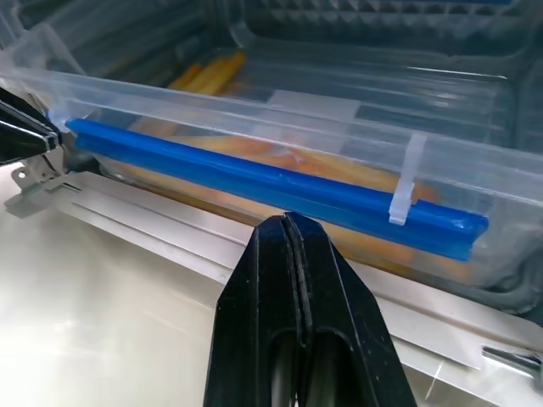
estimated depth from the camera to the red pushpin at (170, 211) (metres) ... Red pushpin not found.
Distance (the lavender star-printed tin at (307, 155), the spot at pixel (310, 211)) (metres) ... Not in frame.
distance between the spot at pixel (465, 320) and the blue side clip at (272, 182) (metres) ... 0.076
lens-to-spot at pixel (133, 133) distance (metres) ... 0.137
